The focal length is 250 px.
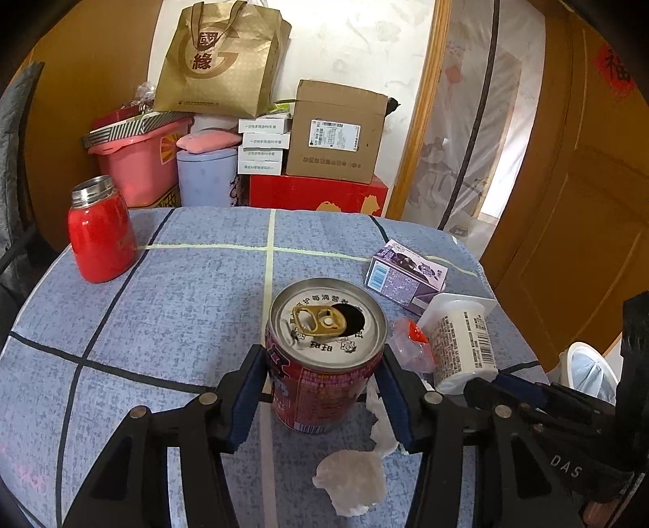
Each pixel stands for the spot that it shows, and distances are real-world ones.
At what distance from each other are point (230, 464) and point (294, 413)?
56 mm

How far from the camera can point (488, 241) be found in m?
1.308

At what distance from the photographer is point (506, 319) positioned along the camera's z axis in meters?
0.249

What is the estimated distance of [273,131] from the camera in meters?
0.522

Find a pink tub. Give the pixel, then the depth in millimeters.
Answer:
(140,159), 430 millimeters

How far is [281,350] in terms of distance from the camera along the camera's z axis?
0.085 metres

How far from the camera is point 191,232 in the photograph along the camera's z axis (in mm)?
277

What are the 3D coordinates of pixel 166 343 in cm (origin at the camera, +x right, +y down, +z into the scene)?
(-11.8, 4.5, 16.0)

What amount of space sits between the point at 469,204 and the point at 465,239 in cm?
23.7

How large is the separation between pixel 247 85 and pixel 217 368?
59.0 centimetres

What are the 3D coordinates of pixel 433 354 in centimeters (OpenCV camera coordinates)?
(7.9, 5.0, 15.9)

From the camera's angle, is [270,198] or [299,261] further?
[270,198]

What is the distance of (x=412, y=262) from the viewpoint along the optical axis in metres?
0.235

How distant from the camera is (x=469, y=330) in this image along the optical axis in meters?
0.150

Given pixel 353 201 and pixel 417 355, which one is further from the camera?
pixel 353 201

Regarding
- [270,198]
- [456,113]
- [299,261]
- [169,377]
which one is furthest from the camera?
[456,113]

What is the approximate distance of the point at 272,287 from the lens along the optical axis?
0.226 m

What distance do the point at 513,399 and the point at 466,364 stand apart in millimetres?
42

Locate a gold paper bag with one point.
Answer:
(221, 61)
